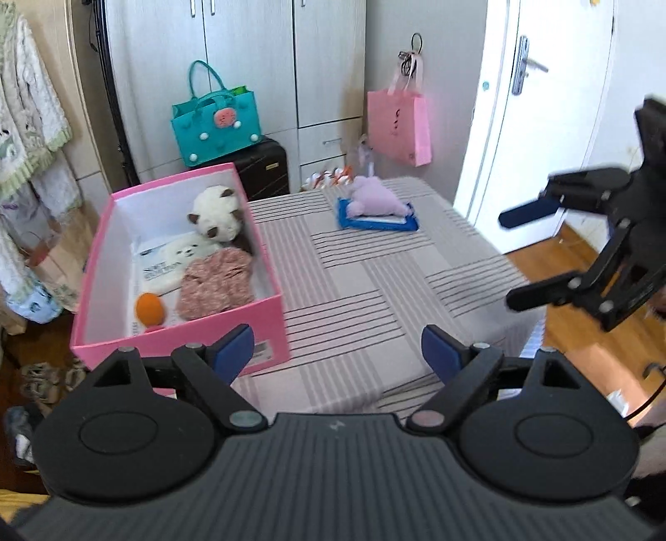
The floral cloth @ (216, 283) lies at a distance from the black suitcase @ (262, 166) of about 0.801 metres.
From the viewpoint of this photo, point (313, 43) is 1.045 metres away.
Of the pink paper bag @ (397, 122) and the orange ball @ (150, 308), the one farther from the camera is the pink paper bag.
A string stretched from the white door @ (541, 104) to point (326, 440) would measure 1.292 metres.
Of the white plush @ (216, 216) and the blue packet @ (387, 222), the more remote from the camera is the blue packet.
From where the picture was taken, the floral cloth @ (216, 283) is about 0.347 metres away.
Measured from the camera, the purple plush @ (374, 197) is 0.488 metres away.
Seen from the camera, the teal bag @ (216, 125) lies at a depth of 0.906 metres.
